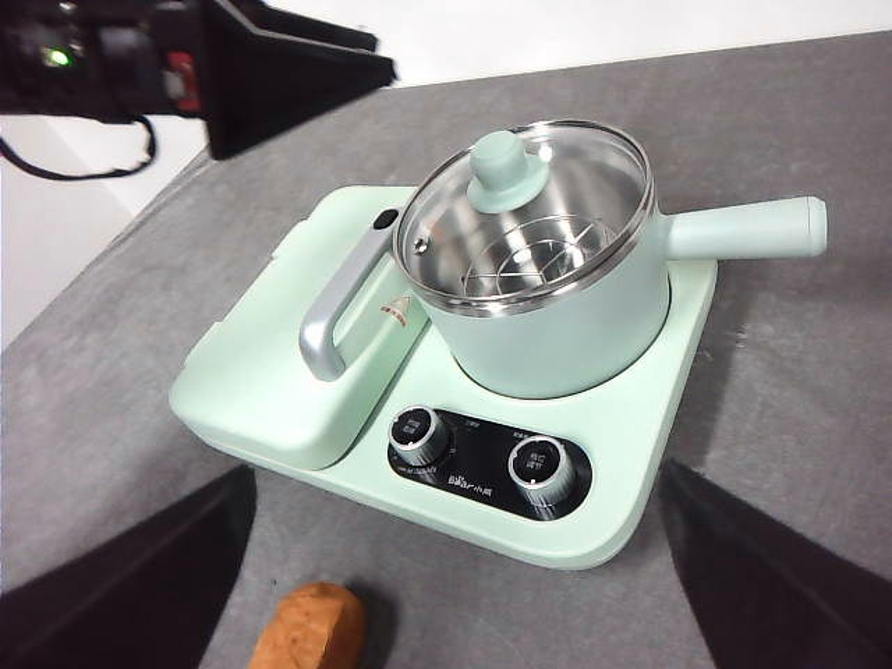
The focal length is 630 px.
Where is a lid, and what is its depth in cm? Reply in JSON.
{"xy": [519, 223], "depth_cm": 36.6}
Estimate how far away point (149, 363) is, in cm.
67.1
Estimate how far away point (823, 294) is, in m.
0.428
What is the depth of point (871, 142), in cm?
49.9
